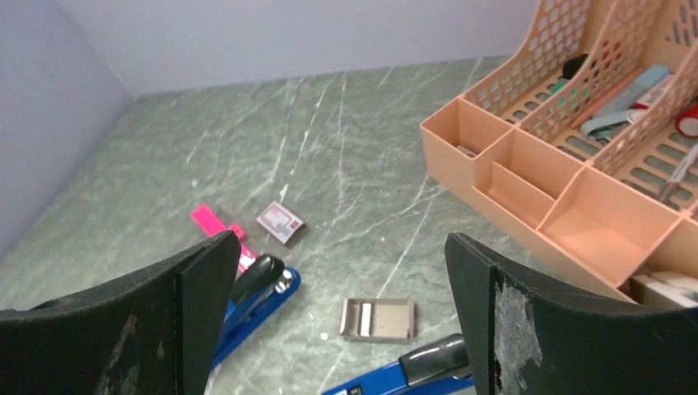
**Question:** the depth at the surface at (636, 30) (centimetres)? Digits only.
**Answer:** 43.4

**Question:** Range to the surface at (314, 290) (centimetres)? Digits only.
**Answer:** 42.2

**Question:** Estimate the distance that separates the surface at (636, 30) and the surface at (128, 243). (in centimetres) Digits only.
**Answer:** 76.4

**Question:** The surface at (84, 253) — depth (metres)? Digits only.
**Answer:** 0.568

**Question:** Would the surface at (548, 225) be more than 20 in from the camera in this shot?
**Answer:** no

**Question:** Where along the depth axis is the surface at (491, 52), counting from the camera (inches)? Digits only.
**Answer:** 23.3

